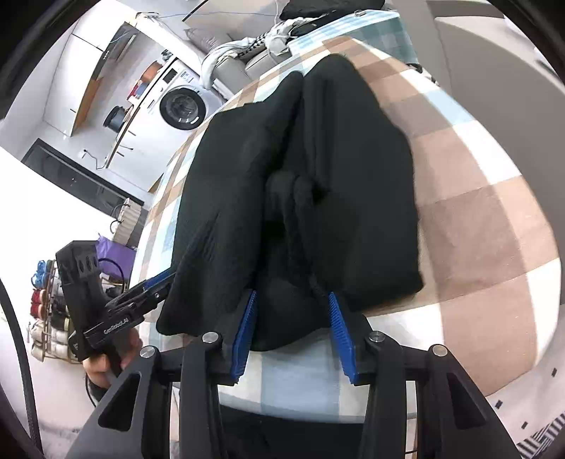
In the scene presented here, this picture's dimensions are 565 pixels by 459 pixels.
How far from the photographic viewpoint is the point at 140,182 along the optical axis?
6.904ft

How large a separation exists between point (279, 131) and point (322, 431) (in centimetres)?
23.7

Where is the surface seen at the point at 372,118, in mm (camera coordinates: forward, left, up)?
(150, -67, 104)

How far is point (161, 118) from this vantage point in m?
1.477

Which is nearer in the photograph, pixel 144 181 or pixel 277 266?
pixel 277 266

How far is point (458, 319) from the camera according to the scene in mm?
81

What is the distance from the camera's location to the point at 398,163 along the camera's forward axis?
5.14 inches

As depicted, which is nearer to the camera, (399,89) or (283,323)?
(283,323)

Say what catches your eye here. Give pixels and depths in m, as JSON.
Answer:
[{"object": "garment", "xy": [353, 176], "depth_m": 0.143}]

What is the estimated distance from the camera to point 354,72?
0.581 feet

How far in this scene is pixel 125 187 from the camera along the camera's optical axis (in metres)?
2.026

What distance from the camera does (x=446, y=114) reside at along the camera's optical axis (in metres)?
0.120

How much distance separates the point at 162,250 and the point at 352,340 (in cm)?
34.4

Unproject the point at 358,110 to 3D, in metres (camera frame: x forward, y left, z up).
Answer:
(0.157, -0.059, 0.117)

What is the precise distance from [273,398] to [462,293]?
13.3cm

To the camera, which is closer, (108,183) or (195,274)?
(195,274)

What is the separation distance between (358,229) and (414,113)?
12.2 centimetres

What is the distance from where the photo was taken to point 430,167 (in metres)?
0.118
